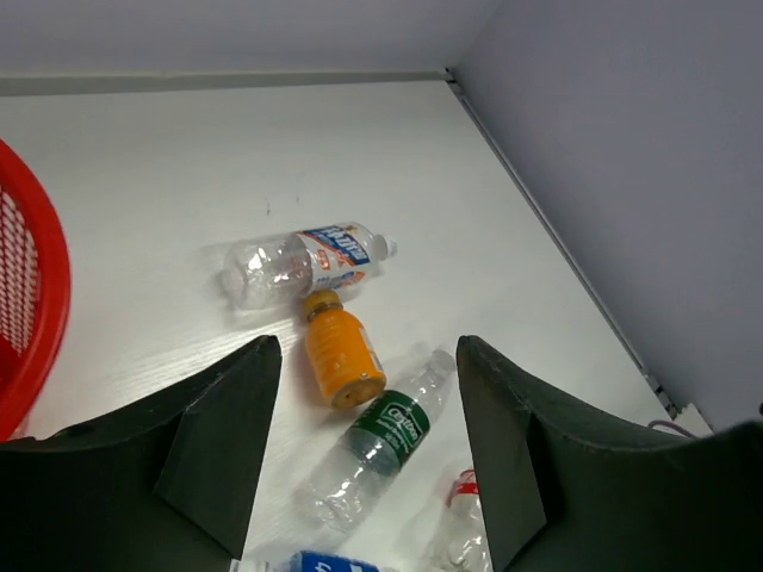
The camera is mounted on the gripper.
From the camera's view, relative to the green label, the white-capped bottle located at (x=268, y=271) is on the left.
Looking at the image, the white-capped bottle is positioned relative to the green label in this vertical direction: up.
